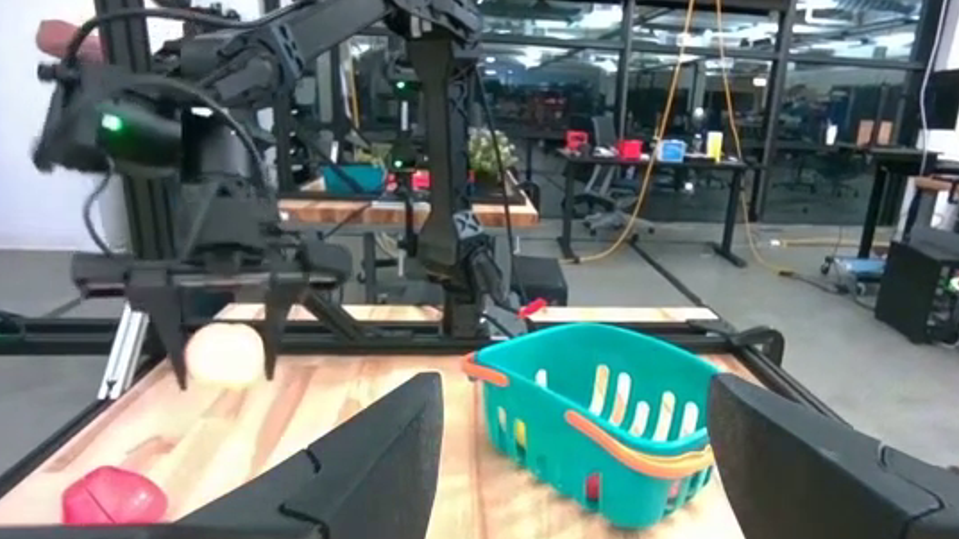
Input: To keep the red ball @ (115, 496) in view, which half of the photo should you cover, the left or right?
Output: Right
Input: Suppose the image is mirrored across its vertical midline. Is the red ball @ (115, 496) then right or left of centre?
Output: Right
